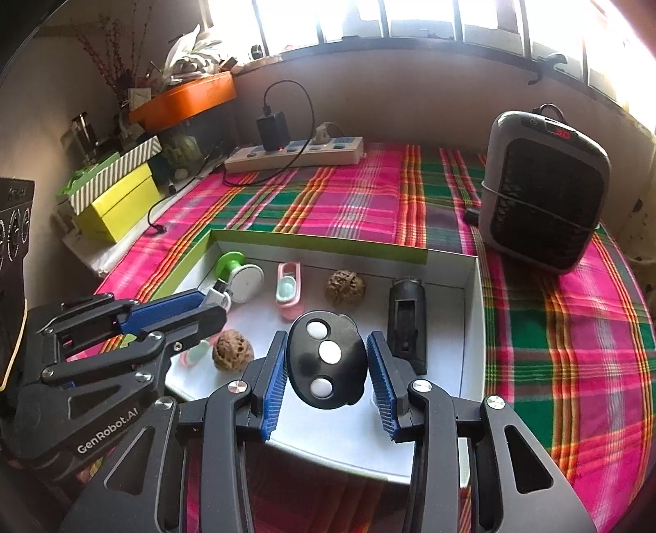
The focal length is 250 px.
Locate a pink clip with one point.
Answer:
(289, 289)

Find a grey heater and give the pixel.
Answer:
(541, 192)

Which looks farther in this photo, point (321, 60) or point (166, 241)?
point (321, 60)

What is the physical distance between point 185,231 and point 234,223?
82 mm

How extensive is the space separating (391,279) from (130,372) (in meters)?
0.18

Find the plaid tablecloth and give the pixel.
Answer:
(369, 197)

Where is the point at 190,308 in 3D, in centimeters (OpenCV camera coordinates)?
(-8.4, 2.1, 14.0)

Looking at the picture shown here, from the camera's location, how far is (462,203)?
26.0cm

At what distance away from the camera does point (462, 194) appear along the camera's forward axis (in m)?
0.28

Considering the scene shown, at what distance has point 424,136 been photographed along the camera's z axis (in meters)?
0.41

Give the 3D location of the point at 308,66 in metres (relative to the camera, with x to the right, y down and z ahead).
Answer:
(-0.035, -0.432, 0.392)

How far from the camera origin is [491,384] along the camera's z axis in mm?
128

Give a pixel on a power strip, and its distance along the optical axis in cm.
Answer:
(325, 157), 36.9 cm

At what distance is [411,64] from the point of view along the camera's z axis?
0.32 meters

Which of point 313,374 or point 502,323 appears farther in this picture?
point 502,323

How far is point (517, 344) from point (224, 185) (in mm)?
463

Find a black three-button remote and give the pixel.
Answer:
(326, 365)

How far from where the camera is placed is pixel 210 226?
303 millimetres

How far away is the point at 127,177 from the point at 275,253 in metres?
0.39

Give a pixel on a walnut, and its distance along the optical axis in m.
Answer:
[345, 287], 0.172 m

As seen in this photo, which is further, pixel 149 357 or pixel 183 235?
pixel 183 235

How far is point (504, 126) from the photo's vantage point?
13.1 cm

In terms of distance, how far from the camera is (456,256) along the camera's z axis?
6.35 inches
